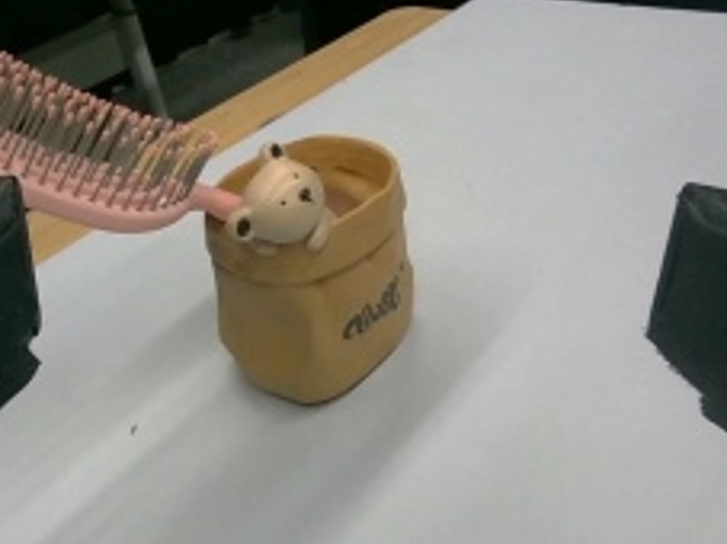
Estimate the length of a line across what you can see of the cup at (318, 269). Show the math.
Physical span ≈ 7.4 cm
Endpoints: (215, 279), (407, 262)
Apparent span = √((407 - 215)² + (279 - 262)²) = 193 px
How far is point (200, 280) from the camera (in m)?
0.355
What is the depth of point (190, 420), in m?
0.280
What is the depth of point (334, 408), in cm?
27.2
